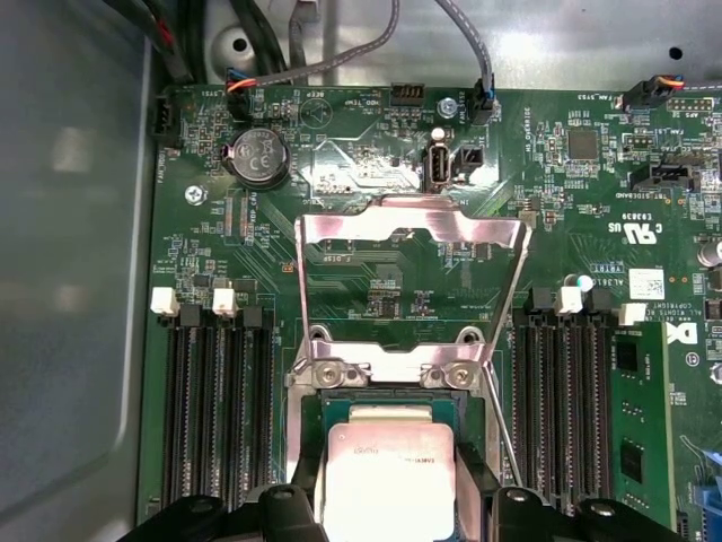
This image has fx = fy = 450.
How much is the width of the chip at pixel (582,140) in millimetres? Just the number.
11
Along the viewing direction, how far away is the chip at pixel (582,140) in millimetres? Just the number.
170
